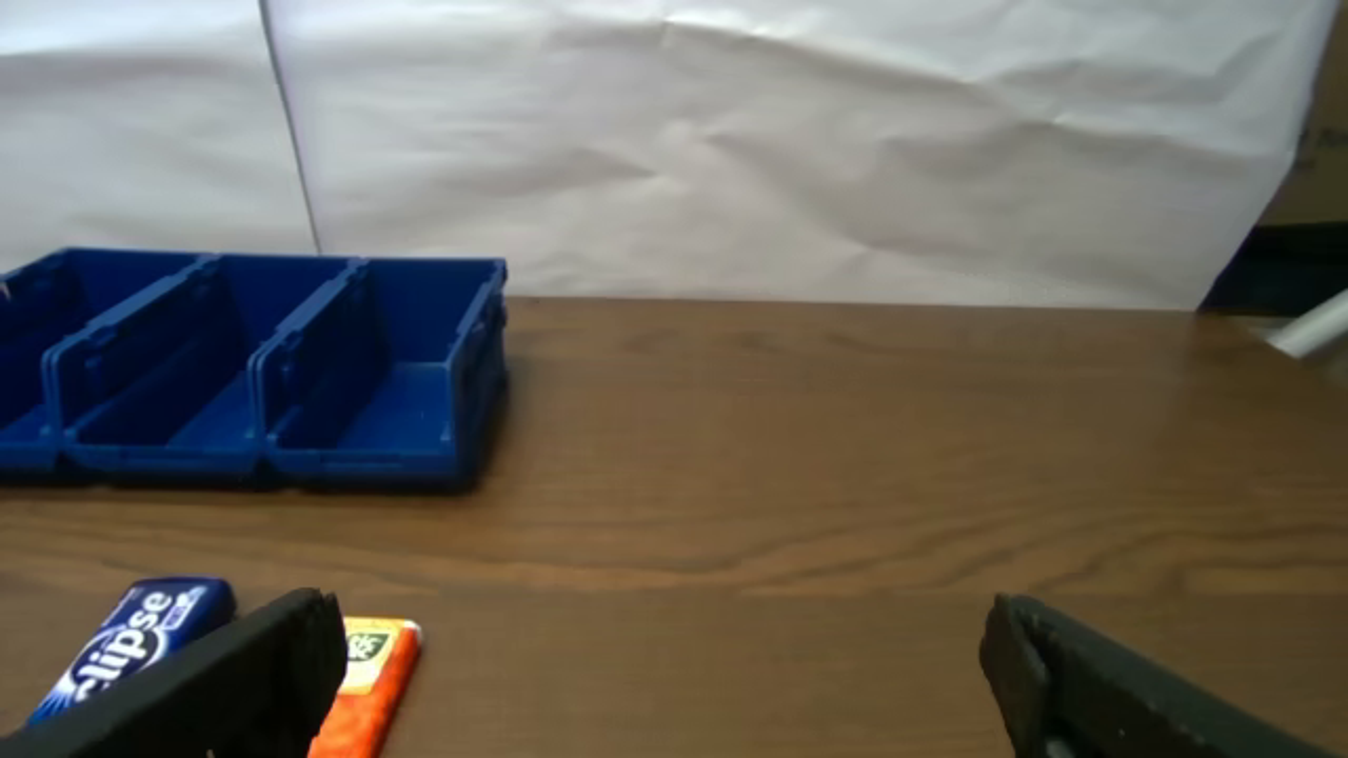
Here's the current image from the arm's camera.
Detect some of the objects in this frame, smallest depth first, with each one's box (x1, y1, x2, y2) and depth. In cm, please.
- blue Eclipse gum pack: [27, 577, 236, 724]; 26.5 cm
- blue plastic bin: [44, 255, 358, 476]; 39.6 cm
- blue plastic bin: [257, 259, 506, 482]; 48.5 cm
- white paper sheet: [0, 0, 314, 270]; 52.0 cm
- white paper sheet: [272, 0, 1333, 307]; 56.5 cm
- white tube: [1270, 291, 1348, 358]; 73.6 cm

